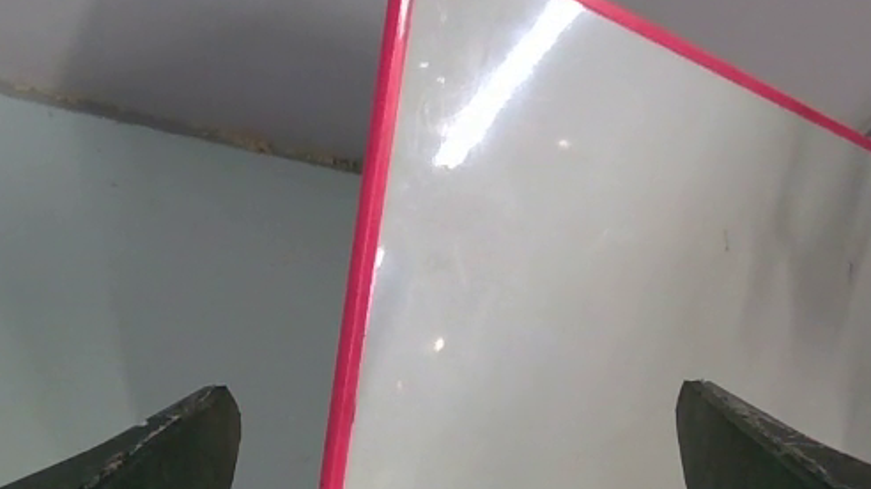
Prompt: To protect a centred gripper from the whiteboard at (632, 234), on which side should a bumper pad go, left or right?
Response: right

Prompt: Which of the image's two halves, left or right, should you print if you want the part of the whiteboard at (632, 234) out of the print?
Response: left

